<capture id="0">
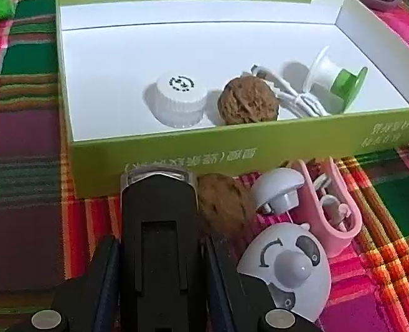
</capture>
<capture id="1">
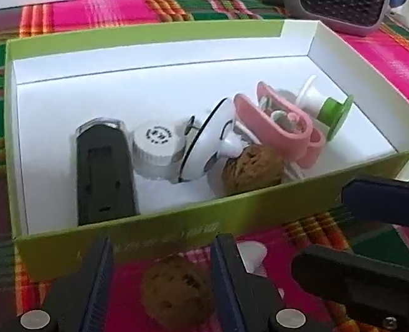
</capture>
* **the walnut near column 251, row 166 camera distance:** 17.6 centimeters
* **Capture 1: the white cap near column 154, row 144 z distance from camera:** 18.5 centimeters
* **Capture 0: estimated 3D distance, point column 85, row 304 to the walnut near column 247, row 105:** 12.8 centimeters
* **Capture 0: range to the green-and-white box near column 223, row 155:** 16.6 centimeters
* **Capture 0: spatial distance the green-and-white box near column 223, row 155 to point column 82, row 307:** 9.8 centimeters
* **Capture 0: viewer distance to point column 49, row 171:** 16.8 centimeters
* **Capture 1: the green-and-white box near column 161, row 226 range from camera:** 14.3 centimeters
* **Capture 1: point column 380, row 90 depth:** 25.2 centimeters
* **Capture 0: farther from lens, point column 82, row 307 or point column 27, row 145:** point column 27, row 145
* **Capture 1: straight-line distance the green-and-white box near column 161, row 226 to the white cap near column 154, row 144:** 5.4 centimeters
